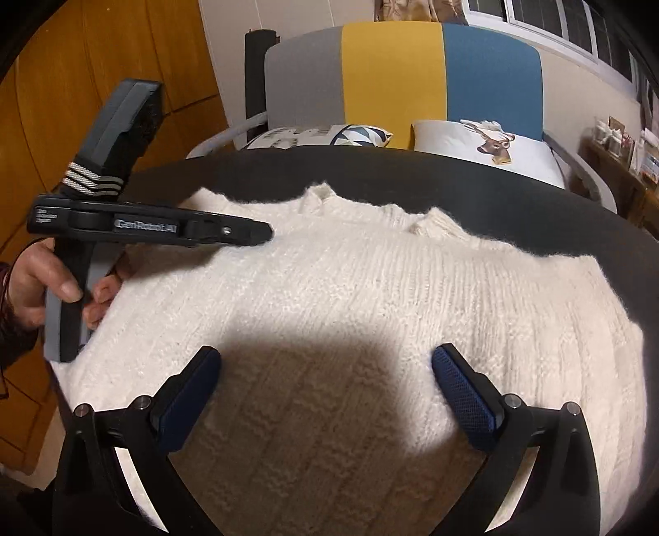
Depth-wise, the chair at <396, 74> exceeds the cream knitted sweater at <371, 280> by 51.7 cm.
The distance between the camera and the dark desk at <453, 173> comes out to 29.4 cm.
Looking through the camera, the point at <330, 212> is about 21.6 cm away.
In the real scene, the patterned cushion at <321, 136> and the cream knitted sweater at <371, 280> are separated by 71.1 cm, point to point.
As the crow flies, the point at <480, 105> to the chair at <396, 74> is 30.7 cm.
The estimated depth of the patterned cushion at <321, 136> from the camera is 70.1 cm.
